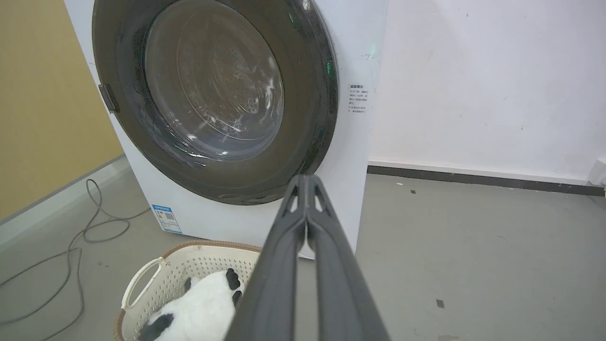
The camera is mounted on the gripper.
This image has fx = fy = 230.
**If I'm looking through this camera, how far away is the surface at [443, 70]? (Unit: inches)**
30.6

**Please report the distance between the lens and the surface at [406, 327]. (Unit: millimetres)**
520

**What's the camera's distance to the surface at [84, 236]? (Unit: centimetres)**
79.2

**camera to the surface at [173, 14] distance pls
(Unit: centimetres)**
40.9

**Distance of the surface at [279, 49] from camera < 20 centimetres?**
No

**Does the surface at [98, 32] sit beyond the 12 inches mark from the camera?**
Yes

